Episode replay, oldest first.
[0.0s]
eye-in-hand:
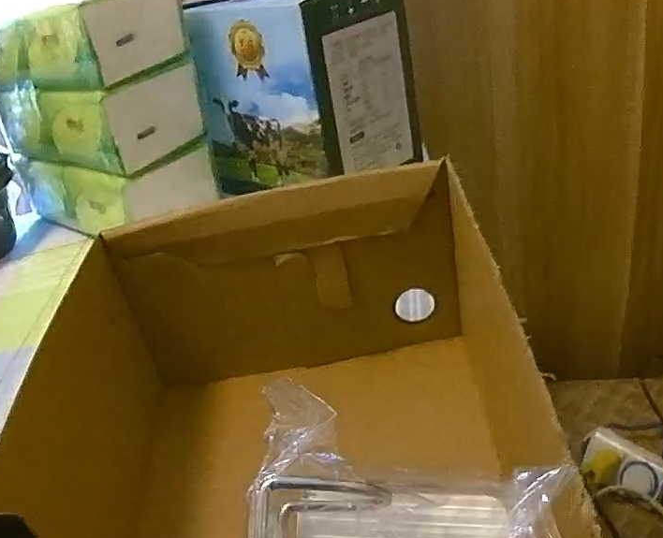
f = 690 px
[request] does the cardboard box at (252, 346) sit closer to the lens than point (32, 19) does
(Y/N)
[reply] Y
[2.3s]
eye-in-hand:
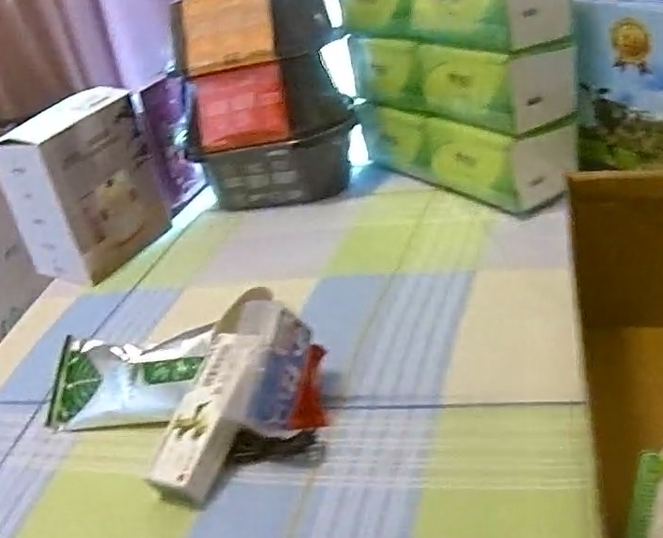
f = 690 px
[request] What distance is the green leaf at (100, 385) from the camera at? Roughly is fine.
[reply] ~53 cm
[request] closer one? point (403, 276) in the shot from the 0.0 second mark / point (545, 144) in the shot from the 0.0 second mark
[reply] Point (403, 276) in the shot from the 0.0 second mark
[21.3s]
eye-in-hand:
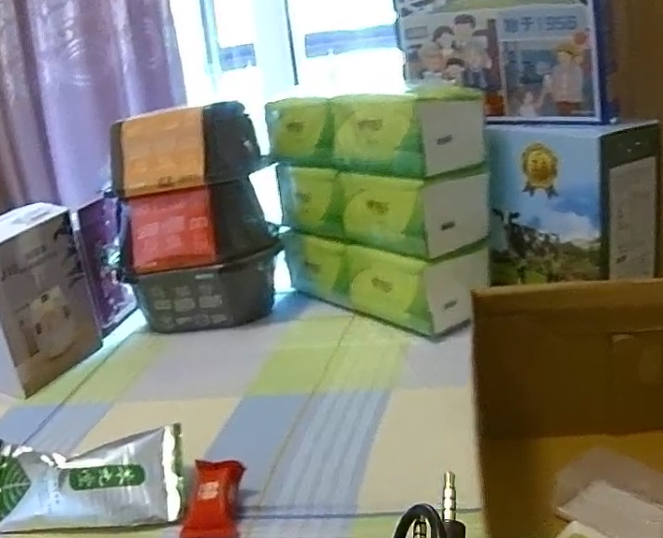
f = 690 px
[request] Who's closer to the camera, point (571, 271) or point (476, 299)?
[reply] Point (476, 299)
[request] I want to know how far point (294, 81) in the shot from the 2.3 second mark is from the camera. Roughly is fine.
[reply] ~73 cm
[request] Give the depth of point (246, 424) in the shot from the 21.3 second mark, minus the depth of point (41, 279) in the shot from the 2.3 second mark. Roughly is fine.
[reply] -93 cm
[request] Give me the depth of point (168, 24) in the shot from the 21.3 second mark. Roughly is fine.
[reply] ~161 cm
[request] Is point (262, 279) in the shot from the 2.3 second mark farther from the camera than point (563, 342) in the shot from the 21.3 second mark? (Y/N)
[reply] Y
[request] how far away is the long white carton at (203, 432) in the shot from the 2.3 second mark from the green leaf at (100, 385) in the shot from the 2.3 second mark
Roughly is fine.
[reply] ~13 cm
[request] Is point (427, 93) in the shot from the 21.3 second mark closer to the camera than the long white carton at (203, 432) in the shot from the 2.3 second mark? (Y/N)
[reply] N
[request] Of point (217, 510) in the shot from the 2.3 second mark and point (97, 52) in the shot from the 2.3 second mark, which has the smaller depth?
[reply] Point (217, 510) in the shot from the 2.3 second mark
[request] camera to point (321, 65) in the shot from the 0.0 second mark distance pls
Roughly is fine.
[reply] ~56 cm
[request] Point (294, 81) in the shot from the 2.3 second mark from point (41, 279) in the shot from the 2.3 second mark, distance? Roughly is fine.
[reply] ~104 cm
